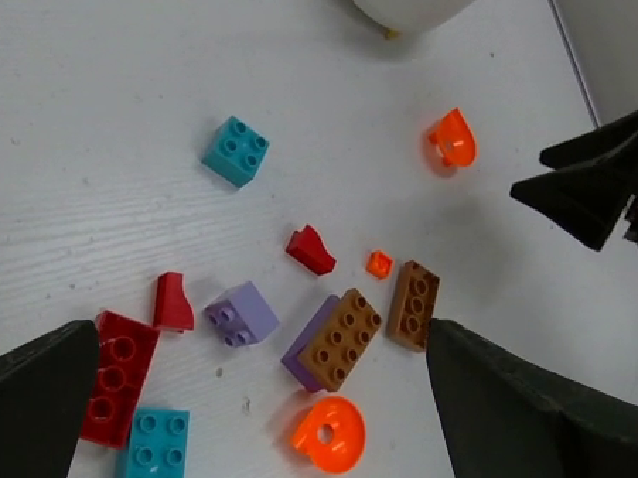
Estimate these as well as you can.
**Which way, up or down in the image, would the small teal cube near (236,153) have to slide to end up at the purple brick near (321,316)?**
down

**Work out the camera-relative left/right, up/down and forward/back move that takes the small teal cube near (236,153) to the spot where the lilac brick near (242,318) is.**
right: 6 millimetres, down: 102 millimetres, back: 36 millimetres

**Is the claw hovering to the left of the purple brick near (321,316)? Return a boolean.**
true

